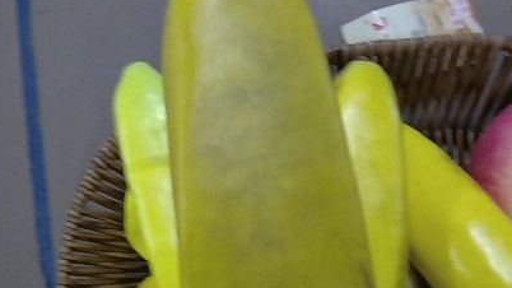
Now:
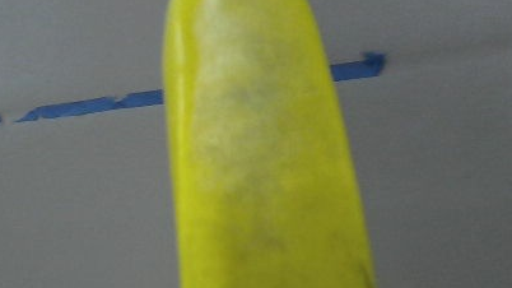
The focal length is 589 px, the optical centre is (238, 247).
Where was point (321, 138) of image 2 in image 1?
moved
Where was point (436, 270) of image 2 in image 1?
out of view
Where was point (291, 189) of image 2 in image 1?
moved
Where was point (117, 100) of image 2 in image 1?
out of view
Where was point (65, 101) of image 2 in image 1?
out of view
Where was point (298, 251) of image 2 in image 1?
moved
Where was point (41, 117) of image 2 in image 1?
out of view
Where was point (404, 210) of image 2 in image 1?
out of view
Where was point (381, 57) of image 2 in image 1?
out of view
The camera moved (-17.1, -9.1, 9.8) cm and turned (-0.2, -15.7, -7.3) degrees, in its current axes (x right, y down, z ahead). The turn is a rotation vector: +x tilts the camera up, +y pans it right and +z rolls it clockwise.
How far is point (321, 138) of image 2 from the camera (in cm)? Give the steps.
Same point in image 1: it moved, so can't triangulate
Estimated depth ~ 12.1 cm
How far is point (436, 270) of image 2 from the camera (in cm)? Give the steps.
Same point in image 1: out of view, so can't triangulate
Estimated depth ~ 30.5 cm
